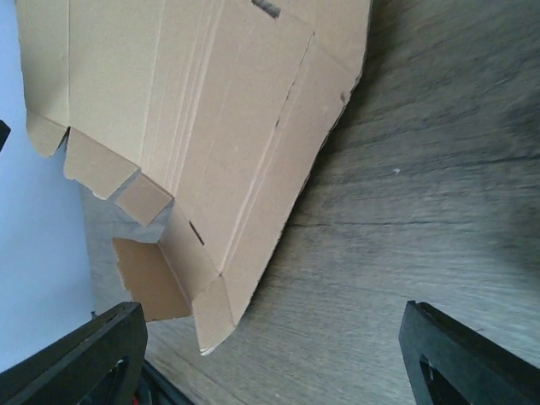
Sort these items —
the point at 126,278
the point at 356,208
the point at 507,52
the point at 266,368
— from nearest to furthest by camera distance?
the point at 507,52
the point at 356,208
the point at 266,368
the point at 126,278

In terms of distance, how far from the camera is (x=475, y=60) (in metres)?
0.109

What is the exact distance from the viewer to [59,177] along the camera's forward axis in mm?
710

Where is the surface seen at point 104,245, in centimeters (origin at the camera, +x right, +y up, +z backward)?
(-27.8, -7.3, -55.6)

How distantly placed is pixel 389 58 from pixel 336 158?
0.048 meters

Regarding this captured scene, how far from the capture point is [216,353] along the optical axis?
0.279m

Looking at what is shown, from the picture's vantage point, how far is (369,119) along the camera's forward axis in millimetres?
143

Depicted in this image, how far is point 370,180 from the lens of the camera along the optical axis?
146mm

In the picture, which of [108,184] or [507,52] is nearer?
[507,52]

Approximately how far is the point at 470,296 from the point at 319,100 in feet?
0.347

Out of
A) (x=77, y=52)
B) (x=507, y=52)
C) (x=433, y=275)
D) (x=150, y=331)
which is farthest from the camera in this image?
(x=150, y=331)

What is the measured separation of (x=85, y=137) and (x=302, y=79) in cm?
25.4

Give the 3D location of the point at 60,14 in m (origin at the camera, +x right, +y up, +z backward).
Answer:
(-0.175, 0.157, -0.274)

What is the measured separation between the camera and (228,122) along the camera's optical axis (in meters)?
0.228

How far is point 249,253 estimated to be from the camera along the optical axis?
21.2 centimetres

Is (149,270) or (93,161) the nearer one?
(149,270)

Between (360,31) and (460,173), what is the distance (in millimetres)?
73

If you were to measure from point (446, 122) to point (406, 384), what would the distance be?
0.109 m

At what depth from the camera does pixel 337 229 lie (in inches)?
6.41

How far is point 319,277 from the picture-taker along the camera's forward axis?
176 mm

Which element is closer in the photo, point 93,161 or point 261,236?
point 261,236

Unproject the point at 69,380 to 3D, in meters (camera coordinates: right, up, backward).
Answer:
(-0.038, -0.034, -0.062)
